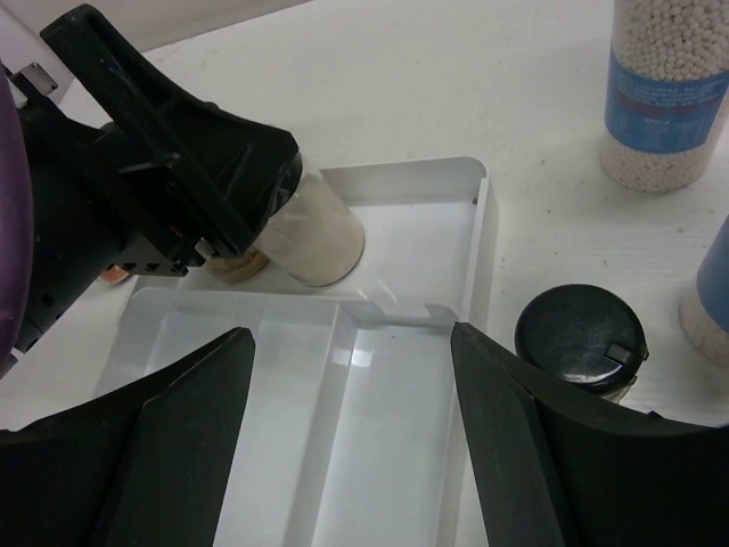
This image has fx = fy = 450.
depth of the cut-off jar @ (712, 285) I'd say 0.186 m.
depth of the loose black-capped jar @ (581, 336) I'd say 0.150 m.
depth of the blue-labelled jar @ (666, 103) I'd say 0.208 m.
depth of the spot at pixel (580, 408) I'd say 0.078 m.
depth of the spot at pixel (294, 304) I'd say 0.301 m.
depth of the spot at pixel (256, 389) I'd say 0.312 m.
